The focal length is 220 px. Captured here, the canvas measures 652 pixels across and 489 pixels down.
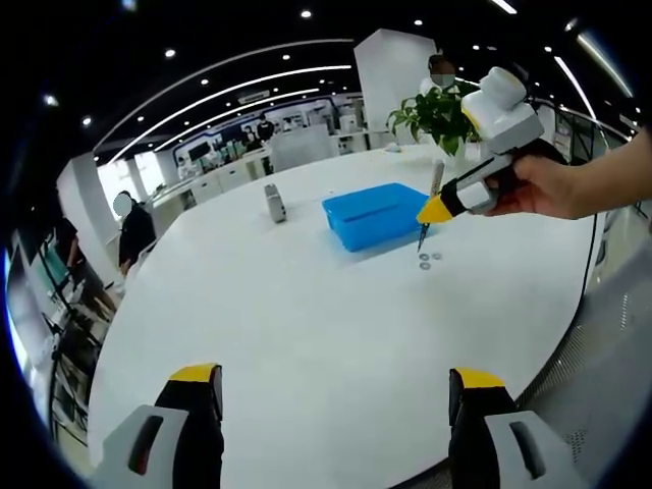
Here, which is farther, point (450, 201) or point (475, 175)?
point (450, 201)

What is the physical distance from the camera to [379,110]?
256.1 centimetres

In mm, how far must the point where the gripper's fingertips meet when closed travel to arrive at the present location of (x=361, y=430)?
88

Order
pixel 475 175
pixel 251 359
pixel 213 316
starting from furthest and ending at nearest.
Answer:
pixel 213 316
pixel 251 359
pixel 475 175

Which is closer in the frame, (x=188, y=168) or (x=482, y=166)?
(x=482, y=166)

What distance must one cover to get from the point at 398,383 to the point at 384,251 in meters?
0.20

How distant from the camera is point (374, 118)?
8.895ft

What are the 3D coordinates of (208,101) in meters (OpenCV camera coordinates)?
(-2.875, -3.595, 3.090)

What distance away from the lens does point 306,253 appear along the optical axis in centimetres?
36.3

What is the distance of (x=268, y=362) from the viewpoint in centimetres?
21.0

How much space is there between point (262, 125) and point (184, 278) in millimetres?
4908

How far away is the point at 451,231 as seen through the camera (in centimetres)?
33.8

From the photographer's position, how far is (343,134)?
222.9cm

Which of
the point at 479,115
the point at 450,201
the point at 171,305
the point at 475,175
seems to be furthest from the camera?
the point at 171,305

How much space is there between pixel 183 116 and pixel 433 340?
586.9cm

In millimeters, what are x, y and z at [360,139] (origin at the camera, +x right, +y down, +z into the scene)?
(387, -2171, 3300)

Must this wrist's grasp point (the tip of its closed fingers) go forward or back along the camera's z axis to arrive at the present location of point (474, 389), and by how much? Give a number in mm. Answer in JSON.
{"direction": "back", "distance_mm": 46}

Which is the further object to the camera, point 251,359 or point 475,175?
point 251,359

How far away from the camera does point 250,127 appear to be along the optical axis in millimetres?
3964

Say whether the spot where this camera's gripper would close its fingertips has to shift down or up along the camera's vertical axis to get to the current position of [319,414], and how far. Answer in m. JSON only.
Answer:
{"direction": "down", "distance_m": 0.077}

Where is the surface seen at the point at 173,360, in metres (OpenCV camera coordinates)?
(-0.235, 0.138, 0.218)

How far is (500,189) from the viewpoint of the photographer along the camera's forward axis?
0.16 metres

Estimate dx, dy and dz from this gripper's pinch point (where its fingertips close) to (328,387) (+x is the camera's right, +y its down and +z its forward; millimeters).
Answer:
(-12, 59, 64)

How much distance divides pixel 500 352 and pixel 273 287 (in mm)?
305

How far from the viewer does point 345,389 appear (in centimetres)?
17.5

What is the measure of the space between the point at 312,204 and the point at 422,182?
31.3cm

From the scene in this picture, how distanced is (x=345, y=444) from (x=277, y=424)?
66 millimetres
